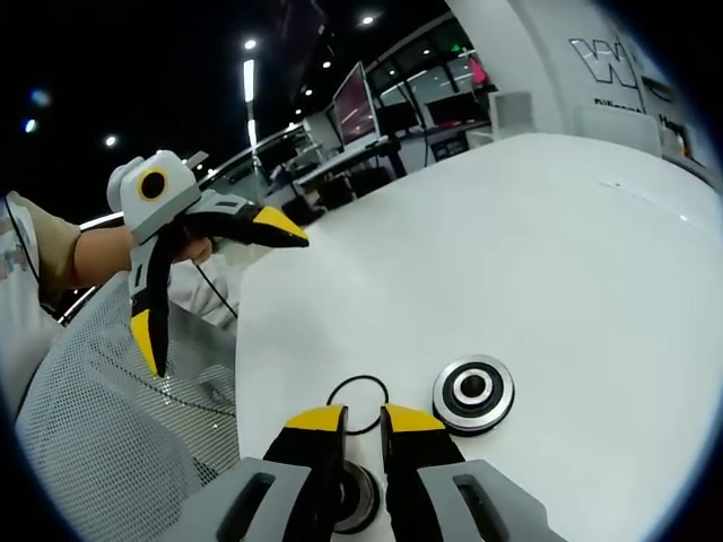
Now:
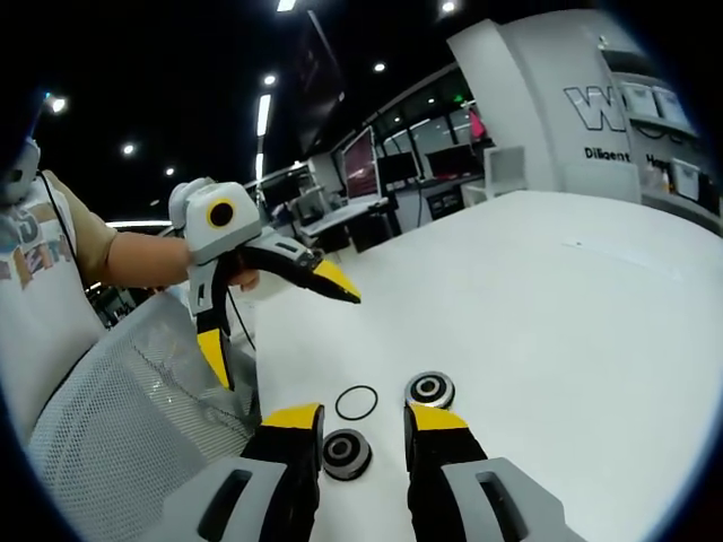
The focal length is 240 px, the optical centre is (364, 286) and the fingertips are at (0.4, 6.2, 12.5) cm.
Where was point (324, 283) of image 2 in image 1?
[269, 232]
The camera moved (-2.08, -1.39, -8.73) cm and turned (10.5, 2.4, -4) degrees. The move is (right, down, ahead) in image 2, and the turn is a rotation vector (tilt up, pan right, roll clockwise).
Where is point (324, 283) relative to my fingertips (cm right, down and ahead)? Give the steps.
Same point in image 1: (269, 232)
Lens distortion: too large to triangulate
Estimated depth: about 20.1 cm
Right of the camera = (x - centre x) * depth / focal length = (324 - 364) * 20.1 / 240 = -3.4 cm
Down from the camera = (y - centre y) * depth / focal length = (283 - 286) * 20.1 / 240 = -0.3 cm
Offset = (right, down, depth) - fingertips = (-3.4, -0.3, 20.1) - (0.4, 6.2, 12.5) = (-3.8, -6.5, 7.6) cm
Would closing now pinch that exact spot? no
